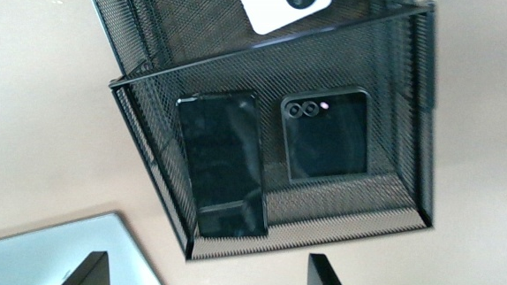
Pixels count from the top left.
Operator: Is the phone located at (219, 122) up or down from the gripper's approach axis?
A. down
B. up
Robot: B.
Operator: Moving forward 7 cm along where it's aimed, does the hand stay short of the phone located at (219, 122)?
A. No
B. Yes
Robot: B.
